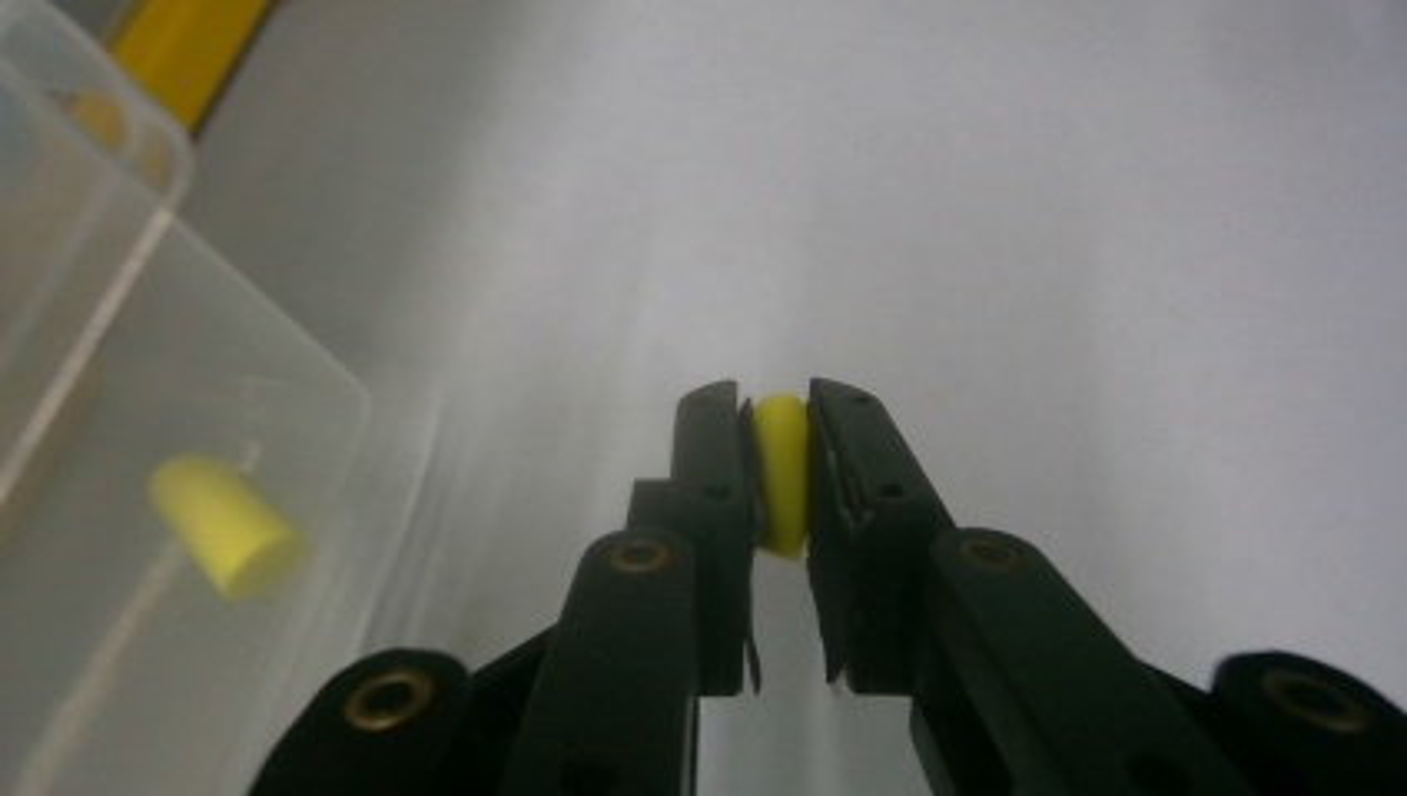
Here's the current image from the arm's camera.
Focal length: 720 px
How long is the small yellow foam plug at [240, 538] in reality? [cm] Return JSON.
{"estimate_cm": 2.5}

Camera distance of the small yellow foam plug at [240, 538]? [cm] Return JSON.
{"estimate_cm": 10.2}

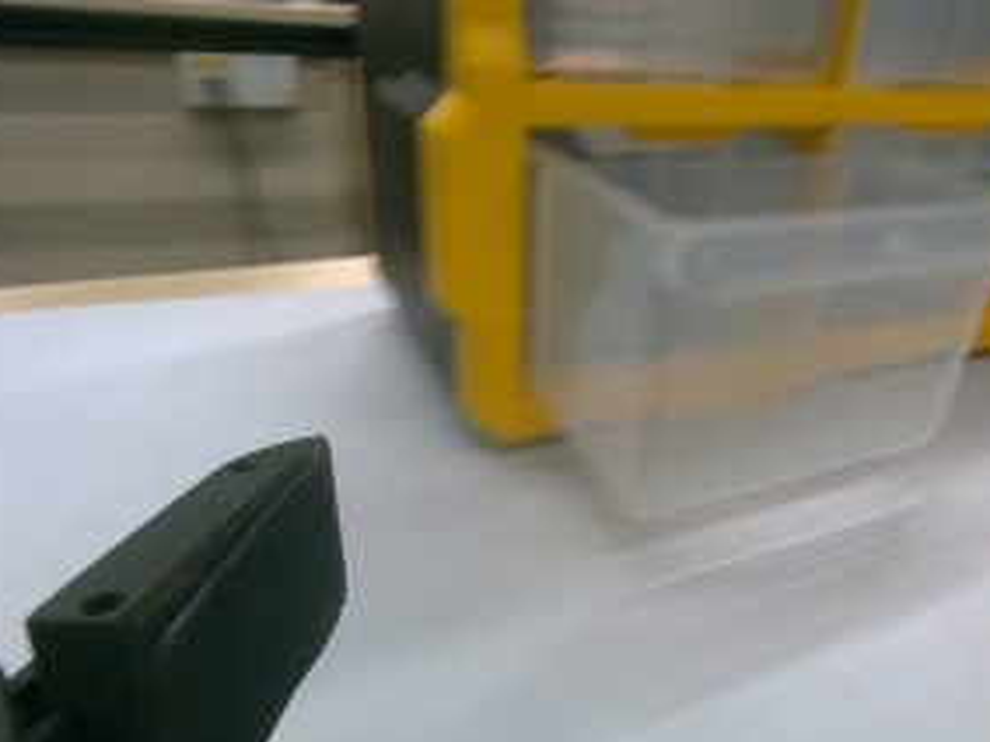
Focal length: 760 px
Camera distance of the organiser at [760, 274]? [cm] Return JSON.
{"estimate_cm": 16.1}

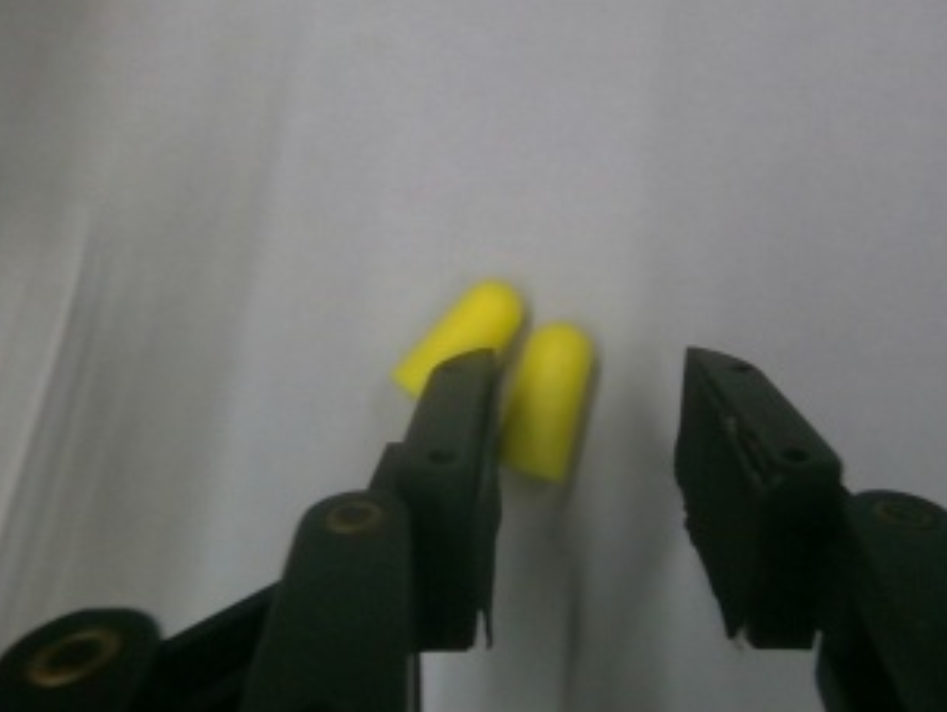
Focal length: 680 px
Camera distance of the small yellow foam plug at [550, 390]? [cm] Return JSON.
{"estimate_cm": 11.2}

